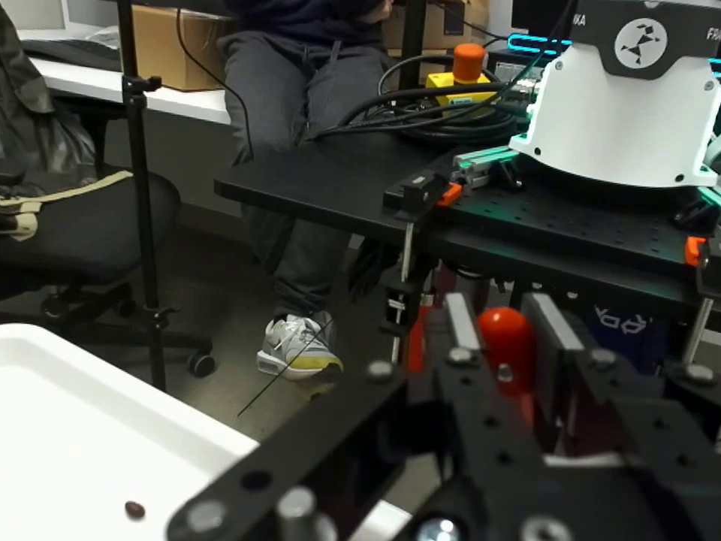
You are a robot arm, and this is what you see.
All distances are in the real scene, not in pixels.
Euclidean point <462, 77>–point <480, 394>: 25.3 inches
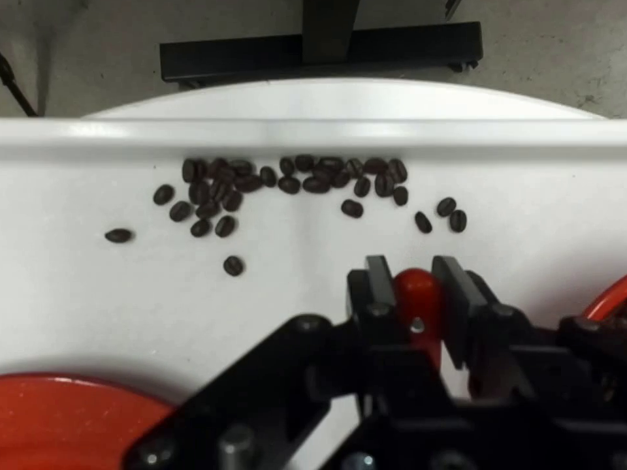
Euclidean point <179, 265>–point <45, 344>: 2.9 inches
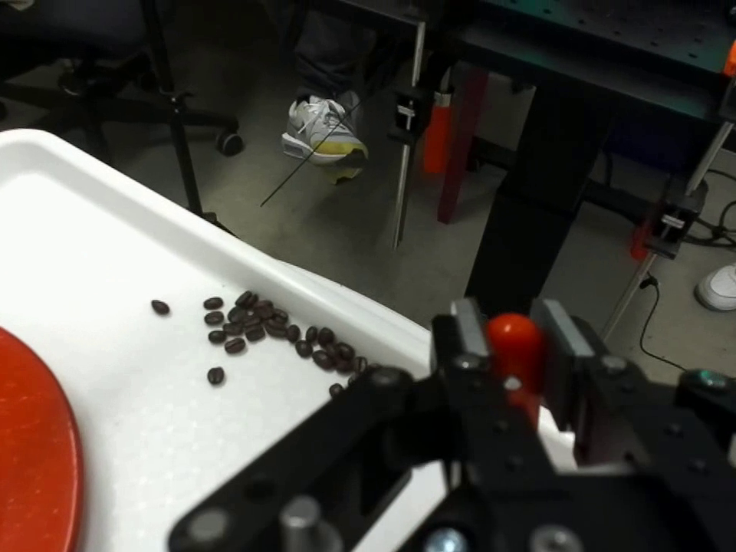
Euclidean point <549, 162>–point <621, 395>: 17.3 inches
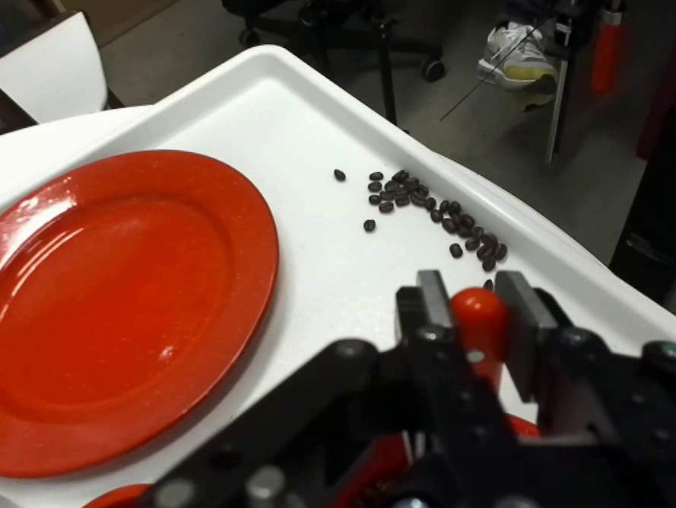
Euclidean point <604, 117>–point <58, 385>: 58.3 inches
